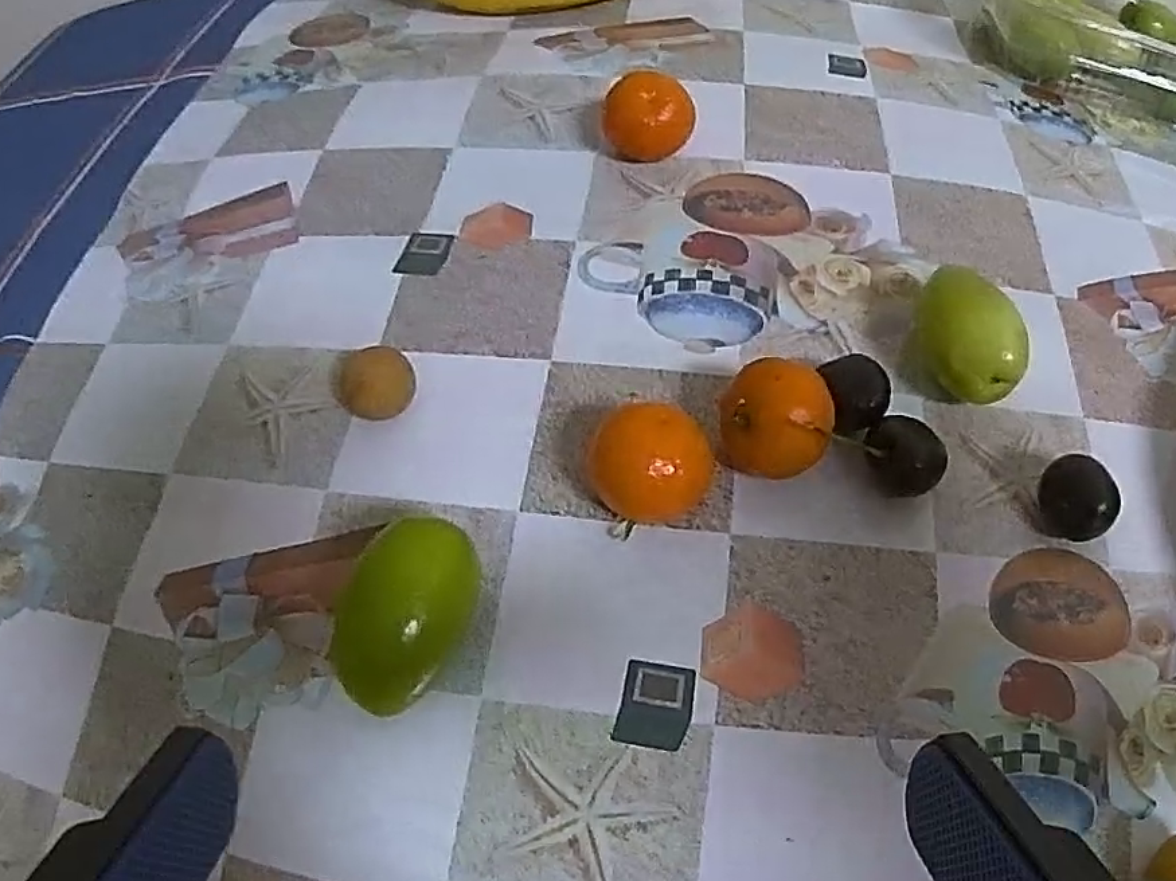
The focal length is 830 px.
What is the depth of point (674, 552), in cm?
25.0
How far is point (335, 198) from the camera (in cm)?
35.0
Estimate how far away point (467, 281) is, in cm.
31.5
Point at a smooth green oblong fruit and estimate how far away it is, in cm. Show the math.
Position in the image: (403, 606)
Edges: (345, 690), (459, 529)
Apparent size = √((459 − 345)² + (690 − 529)²) = 197 px
Physical size ≈ 5.5 cm
Depth = focal length × physical size / apparent size = 830 × 5.5 / 197 = 23.2 cm
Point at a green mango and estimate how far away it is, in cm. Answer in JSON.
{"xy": [971, 333], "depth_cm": 24.5}
